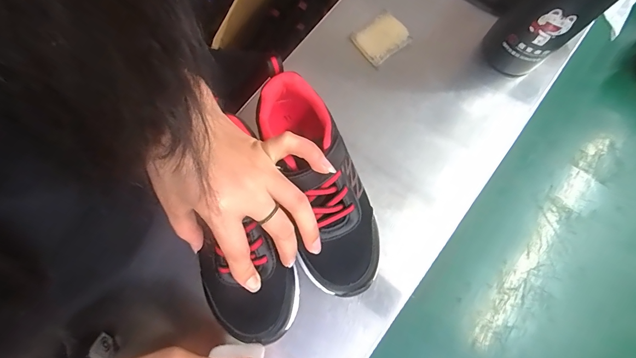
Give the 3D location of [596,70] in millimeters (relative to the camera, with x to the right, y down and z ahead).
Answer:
(328, -128, 411)

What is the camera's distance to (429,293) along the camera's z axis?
1.135ft

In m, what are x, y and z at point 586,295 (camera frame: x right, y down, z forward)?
(0.267, 0.116, 0.346)

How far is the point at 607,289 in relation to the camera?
1.139 ft

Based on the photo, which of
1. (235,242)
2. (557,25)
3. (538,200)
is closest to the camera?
(235,242)

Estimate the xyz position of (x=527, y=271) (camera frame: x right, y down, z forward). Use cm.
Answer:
(21.1, 9.3, 35.1)

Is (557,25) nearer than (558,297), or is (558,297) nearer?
(557,25)

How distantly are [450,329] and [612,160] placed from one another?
0.857 ft

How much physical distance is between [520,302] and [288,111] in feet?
0.968

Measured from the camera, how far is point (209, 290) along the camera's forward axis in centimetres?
28.3

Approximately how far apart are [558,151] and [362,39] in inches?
9.83

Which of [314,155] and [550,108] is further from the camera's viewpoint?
[550,108]

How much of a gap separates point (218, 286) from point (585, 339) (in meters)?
0.350

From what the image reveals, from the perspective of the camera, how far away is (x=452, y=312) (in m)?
0.340

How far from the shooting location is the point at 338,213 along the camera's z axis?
284 millimetres

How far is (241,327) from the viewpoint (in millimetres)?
273

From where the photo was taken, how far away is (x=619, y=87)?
1.339 feet

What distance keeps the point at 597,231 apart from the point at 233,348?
1.235 ft

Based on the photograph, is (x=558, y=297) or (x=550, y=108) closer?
(x=558, y=297)

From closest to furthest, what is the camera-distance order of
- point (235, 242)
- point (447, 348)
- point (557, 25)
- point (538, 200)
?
point (235, 242)
point (557, 25)
point (447, 348)
point (538, 200)

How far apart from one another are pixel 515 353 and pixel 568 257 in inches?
4.40

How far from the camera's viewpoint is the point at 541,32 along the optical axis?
0.310 meters

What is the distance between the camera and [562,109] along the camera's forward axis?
39.3 centimetres
